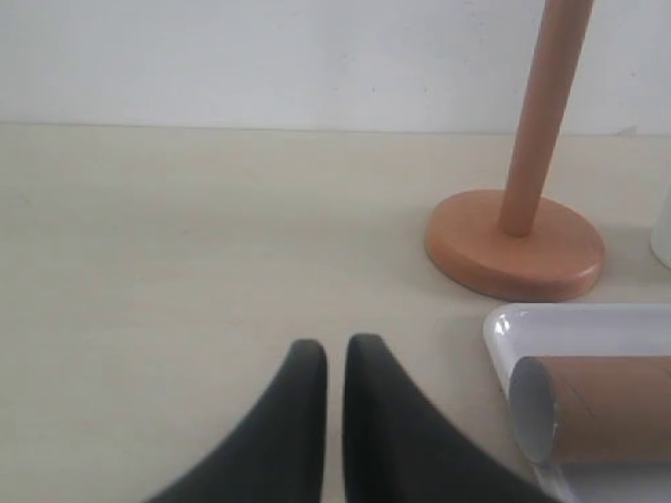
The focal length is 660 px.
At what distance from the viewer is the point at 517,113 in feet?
2.242

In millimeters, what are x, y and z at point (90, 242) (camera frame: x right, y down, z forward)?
(-181, -7, 490)

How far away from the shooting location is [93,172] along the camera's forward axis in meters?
0.586

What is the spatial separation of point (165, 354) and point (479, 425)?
0.601 feet

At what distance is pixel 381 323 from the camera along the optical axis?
0.423 meters

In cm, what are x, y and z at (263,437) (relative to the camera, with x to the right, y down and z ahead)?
(-0.9, 2.2, 8.0)

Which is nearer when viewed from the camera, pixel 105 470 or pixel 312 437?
pixel 312 437

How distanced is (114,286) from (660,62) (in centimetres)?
55.6

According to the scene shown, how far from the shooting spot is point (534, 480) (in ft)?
1.075

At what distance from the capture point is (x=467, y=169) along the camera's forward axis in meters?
0.624

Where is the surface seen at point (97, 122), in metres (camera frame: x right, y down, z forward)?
(-0.240, -0.130, 0.667)

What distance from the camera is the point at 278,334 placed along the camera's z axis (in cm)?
41.0

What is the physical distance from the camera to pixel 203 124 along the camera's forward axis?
67.2 centimetres

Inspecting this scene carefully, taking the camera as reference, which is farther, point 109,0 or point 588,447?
point 109,0

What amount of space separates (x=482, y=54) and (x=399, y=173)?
0.498 ft

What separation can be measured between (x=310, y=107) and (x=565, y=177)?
0.842 feet

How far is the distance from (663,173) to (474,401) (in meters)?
0.384

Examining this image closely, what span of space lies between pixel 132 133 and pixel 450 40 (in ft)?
1.069

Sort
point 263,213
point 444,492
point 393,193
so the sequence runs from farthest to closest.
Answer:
point 393,193
point 263,213
point 444,492

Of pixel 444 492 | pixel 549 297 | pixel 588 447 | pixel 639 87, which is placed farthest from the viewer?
pixel 639 87

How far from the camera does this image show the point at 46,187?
55.9 cm

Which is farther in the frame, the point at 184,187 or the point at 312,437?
the point at 184,187

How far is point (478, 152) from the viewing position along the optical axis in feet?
2.156
